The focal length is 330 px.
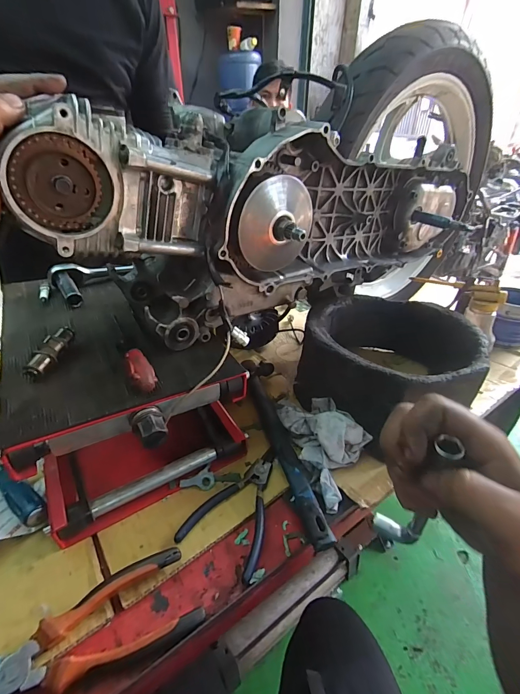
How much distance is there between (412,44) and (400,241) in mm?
253

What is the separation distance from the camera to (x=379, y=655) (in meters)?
0.612

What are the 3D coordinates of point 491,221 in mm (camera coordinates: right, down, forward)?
(1505, -814, 2179)

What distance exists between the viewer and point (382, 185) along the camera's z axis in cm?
50.3

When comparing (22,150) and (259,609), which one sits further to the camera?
(259,609)

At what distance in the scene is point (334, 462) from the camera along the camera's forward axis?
0.430 meters

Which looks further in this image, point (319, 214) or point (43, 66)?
point (43, 66)

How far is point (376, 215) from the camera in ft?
1.718

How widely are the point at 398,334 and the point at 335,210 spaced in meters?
0.280

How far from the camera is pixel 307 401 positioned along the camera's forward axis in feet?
1.658

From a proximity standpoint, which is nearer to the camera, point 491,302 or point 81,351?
point 81,351

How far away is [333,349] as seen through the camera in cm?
43.2

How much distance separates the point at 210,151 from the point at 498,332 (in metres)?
0.623

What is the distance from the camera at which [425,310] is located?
0.581m

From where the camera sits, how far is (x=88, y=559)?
352 mm

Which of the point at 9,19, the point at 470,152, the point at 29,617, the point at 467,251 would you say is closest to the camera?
the point at 29,617

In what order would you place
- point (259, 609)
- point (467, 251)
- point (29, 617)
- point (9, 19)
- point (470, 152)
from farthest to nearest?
point (467, 251) > point (259, 609) > point (470, 152) > point (9, 19) > point (29, 617)

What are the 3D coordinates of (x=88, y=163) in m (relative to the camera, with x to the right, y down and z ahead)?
(-0.148, -0.159, 0.289)

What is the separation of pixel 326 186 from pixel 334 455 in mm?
349

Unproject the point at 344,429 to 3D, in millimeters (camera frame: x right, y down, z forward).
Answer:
(106, 104, 423)

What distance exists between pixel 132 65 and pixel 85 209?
55.8 centimetres

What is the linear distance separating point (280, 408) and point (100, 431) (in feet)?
0.831

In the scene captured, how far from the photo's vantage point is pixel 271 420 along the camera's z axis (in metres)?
0.478
